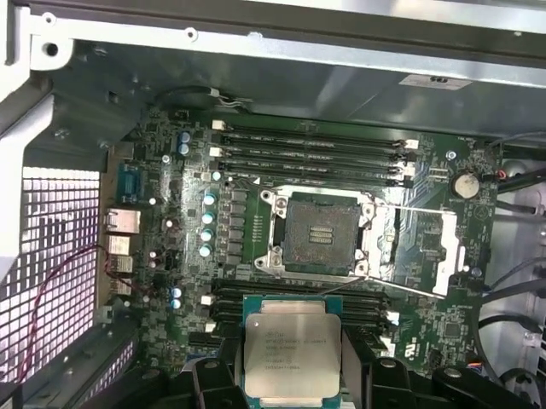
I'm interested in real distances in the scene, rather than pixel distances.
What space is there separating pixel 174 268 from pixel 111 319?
0.06 metres

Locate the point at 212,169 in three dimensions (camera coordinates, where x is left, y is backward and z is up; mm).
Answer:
(45, -254, 30)

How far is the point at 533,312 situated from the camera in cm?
30.3

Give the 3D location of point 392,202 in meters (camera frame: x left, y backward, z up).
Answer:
(-0.099, -0.277, 0.005)

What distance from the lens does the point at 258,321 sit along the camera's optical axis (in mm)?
146

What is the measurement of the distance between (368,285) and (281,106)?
16.2cm

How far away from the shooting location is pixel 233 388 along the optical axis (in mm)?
92

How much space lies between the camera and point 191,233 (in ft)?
0.91

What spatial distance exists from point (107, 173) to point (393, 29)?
0.681 ft

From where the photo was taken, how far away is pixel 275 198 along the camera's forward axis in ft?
0.90

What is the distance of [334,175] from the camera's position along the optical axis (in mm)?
274

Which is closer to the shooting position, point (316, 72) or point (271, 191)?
point (316, 72)

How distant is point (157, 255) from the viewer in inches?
10.58

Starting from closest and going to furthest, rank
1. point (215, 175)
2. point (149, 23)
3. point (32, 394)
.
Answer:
point (149, 23), point (32, 394), point (215, 175)

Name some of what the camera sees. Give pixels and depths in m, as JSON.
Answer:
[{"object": "empty cpu socket", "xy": [322, 234], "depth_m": 0.276}]

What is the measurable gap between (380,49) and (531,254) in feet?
0.91

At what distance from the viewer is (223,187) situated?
0.27 meters

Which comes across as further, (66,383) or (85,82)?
(66,383)
